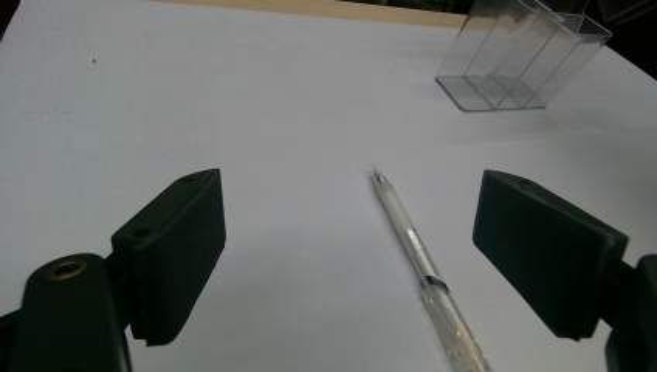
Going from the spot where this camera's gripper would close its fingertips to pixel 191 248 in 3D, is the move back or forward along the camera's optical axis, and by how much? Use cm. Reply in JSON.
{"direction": "back", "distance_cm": 3.2}

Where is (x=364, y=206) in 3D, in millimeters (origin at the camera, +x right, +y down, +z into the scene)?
(24, 14, 227)

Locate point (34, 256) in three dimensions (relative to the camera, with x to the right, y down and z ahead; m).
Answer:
(-0.142, 0.034, 0.161)

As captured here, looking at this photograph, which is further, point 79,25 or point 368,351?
point 79,25

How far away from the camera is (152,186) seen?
0.657ft

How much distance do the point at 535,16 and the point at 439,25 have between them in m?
0.24

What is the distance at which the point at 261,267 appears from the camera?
184 mm

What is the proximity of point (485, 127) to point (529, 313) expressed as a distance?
0.18 m

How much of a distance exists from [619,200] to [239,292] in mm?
335

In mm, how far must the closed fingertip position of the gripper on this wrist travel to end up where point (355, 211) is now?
112

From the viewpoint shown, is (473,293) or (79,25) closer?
(473,293)

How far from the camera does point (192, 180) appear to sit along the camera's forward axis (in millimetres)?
90

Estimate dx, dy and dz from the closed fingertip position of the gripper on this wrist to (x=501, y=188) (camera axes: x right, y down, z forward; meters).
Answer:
(0.039, -0.001, -0.017)

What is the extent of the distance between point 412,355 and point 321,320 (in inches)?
1.98

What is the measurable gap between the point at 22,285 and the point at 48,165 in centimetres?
7.5

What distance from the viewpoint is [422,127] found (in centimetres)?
29.9

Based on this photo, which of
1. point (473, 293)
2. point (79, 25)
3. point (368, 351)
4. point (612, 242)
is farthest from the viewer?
point (79, 25)

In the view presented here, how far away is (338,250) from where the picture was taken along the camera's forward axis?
201 millimetres

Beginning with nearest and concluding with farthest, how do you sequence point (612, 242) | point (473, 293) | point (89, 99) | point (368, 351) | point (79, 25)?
point (612, 242)
point (368, 351)
point (473, 293)
point (89, 99)
point (79, 25)

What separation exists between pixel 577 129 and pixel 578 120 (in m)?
0.02

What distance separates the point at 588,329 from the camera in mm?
74

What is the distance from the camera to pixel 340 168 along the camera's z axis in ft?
0.80

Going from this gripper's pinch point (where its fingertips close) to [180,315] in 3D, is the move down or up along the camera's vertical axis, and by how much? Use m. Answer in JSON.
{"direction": "down", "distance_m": 0.027}

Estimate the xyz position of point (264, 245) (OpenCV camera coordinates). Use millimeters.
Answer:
(-37, 34, 192)

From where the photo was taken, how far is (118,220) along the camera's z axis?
0.18 meters

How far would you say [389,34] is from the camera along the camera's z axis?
0.40m

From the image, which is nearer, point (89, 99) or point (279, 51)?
point (89, 99)
